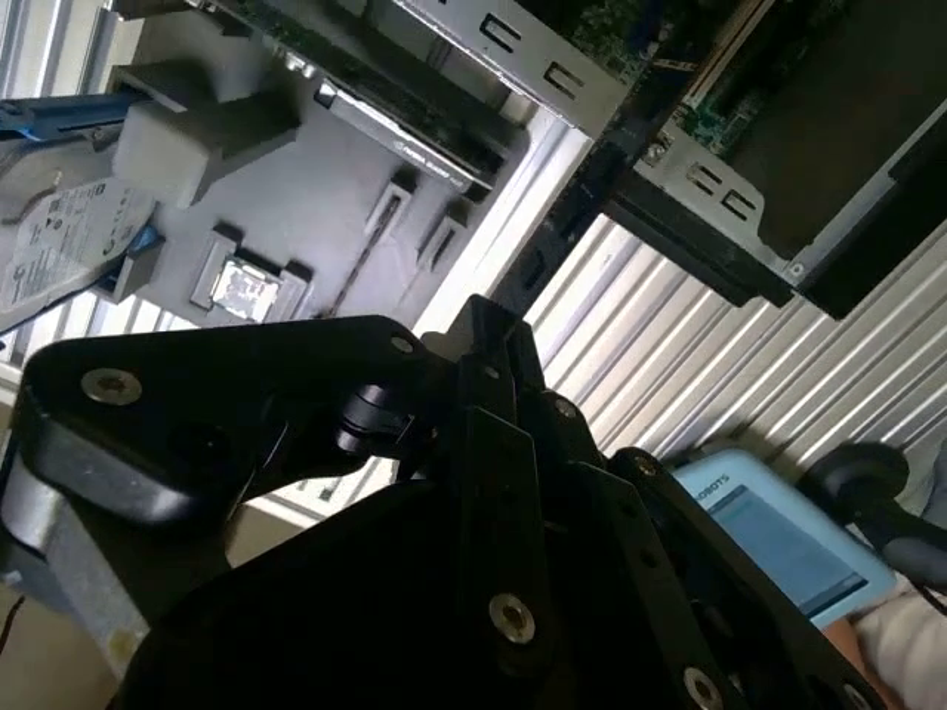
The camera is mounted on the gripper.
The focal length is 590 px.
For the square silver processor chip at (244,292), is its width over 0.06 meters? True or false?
False

